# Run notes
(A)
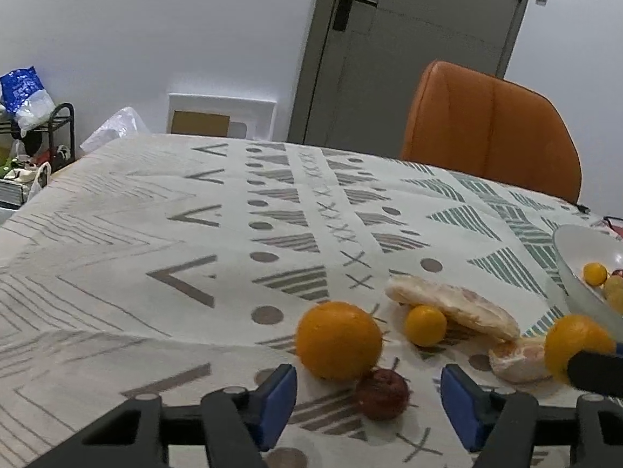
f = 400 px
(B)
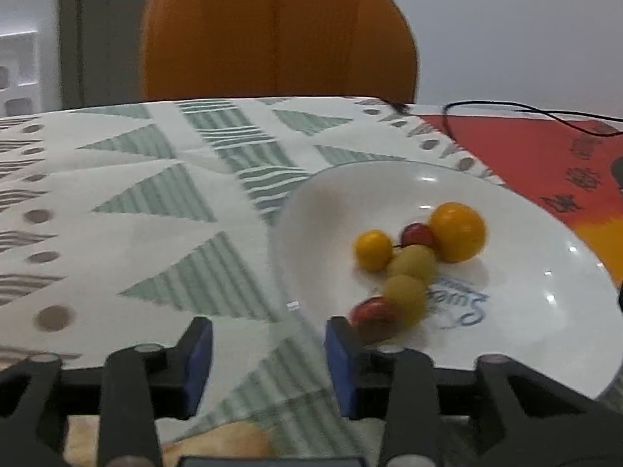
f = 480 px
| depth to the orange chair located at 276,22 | 0.719 m |
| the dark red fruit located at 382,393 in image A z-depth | 0.176 m |
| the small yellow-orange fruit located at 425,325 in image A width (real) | 0.026 m |
